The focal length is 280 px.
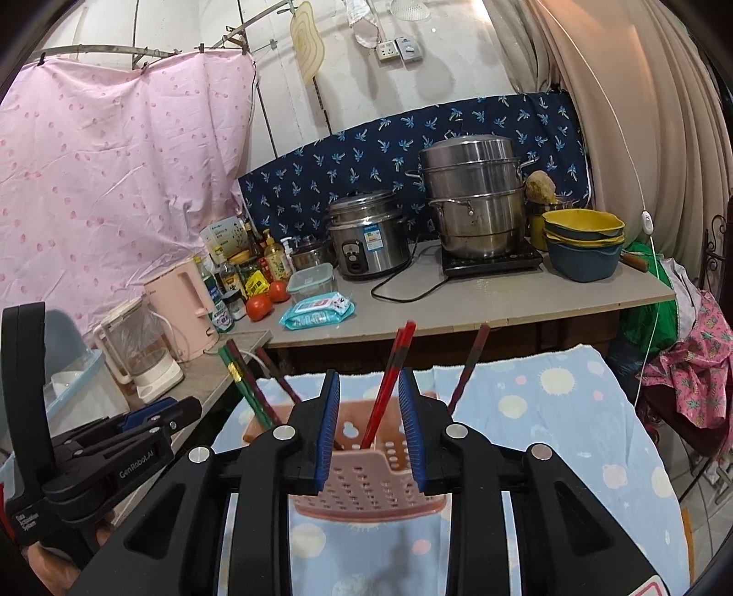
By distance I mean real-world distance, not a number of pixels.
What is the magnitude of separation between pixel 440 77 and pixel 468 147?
1.987ft

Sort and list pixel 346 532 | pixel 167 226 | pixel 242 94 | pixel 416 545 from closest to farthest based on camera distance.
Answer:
pixel 416 545, pixel 346 532, pixel 167 226, pixel 242 94

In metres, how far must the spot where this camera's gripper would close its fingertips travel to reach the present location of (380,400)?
0.12

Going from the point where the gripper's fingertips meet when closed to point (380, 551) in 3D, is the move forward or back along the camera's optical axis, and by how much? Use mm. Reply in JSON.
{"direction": "forward", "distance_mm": 92}

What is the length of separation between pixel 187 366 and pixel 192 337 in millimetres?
79

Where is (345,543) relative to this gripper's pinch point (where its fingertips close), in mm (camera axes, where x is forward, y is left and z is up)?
(107, 27, -227)

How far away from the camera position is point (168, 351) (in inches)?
23.87

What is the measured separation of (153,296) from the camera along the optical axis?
1.877 feet

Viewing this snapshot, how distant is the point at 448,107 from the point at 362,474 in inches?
42.83

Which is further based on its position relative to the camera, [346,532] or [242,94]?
[242,94]

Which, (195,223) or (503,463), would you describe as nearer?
(503,463)

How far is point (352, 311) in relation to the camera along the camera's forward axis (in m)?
0.72

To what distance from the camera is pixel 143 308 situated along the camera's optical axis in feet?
1.79

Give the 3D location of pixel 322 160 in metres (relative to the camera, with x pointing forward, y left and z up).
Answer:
(1.010, 0.183, 0.585)

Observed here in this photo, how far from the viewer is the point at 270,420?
270mm

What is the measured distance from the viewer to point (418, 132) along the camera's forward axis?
2.881 feet

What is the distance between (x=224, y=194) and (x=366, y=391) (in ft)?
3.47

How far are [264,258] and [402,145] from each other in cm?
69.3

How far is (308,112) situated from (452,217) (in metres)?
0.85

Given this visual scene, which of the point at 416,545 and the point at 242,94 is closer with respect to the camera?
the point at 416,545

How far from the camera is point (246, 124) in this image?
3.385 feet

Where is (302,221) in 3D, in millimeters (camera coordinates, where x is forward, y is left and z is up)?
(1190, 290, 383)

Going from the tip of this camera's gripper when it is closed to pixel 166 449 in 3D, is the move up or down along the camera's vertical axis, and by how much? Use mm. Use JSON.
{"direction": "down", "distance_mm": 35}

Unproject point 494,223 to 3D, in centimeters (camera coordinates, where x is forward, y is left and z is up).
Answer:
(65.1, -31.9, 21.4)

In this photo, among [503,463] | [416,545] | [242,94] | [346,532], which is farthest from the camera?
[242,94]

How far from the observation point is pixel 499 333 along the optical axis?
2.158ft

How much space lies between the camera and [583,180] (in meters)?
0.70
